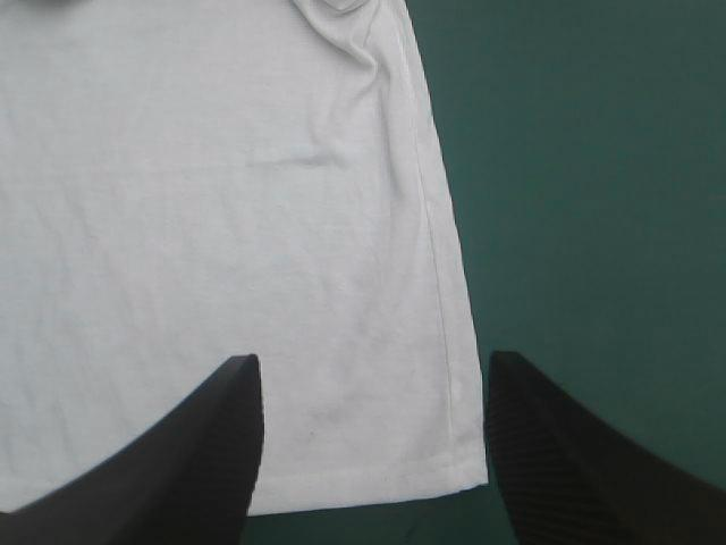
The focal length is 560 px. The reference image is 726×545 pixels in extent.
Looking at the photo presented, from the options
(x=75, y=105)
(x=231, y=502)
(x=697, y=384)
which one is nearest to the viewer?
(x=231, y=502)

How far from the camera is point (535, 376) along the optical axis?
105 mm

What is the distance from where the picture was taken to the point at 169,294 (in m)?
0.355

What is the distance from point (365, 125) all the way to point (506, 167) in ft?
0.303

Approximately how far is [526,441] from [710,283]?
272 millimetres

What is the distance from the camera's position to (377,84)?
0.364 meters

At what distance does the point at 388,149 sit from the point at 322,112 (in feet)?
0.167

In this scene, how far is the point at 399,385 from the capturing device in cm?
32.4

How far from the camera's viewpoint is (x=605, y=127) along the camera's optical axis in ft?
1.111

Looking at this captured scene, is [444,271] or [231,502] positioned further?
[444,271]

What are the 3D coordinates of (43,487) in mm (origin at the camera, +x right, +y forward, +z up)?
(-190, 338, -145)

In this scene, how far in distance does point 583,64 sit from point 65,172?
34.5 cm

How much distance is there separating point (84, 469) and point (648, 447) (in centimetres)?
32.1

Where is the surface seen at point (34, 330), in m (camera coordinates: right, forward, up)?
(-0.209, 0.361, -0.054)

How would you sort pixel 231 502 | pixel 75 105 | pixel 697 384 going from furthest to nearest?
pixel 75 105 → pixel 697 384 → pixel 231 502

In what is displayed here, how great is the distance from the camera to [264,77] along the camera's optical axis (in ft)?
1.241

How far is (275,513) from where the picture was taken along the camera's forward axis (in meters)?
0.320

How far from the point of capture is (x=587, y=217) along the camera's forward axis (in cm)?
33.0

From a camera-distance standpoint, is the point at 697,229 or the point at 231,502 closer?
the point at 231,502

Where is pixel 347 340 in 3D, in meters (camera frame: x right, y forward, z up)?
(-0.008, 0.334, -0.056)

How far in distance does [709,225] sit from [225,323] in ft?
0.943

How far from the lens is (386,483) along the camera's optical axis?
31.2cm

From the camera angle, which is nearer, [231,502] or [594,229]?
[231,502]
